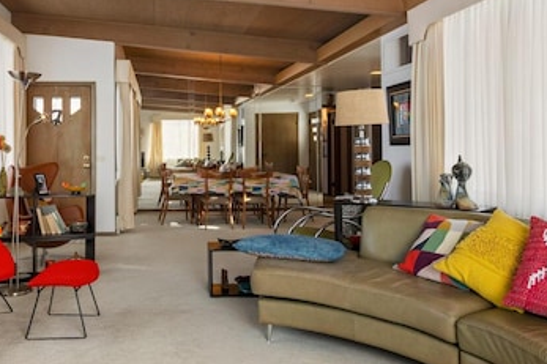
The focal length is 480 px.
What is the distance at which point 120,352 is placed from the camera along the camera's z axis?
2.88m

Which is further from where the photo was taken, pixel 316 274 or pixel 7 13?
pixel 7 13

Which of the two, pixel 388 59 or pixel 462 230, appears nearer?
pixel 462 230

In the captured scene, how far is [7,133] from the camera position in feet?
17.9

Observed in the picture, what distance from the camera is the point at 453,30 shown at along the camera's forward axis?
456cm

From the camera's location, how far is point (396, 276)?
313 centimetres

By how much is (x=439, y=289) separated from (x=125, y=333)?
1968mm

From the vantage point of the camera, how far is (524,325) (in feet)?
7.93

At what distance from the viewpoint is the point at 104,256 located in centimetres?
542

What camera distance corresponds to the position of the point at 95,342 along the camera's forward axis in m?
2.99

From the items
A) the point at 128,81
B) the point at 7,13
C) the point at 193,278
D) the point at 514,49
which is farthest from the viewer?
the point at 128,81

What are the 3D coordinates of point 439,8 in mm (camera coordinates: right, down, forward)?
(1523, -1651, 4713)

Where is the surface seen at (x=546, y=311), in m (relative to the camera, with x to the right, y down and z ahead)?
(1.20, 0.57, 2.46)

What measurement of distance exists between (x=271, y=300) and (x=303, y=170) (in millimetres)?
5635

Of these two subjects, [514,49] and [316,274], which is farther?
[514,49]

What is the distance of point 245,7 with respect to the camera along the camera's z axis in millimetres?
5975

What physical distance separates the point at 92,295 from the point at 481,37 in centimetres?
386

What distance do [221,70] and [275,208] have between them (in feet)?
11.2

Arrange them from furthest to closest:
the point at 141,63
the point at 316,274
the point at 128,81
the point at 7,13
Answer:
1. the point at 141,63
2. the point at 128,81
3. the point at 7,13
4. the point at 316,274

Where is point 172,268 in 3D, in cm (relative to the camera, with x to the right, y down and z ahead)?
(-108, 91, 496)

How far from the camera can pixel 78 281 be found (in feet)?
9.55

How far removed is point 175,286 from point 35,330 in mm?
1416

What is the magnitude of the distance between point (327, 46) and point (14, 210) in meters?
5.35
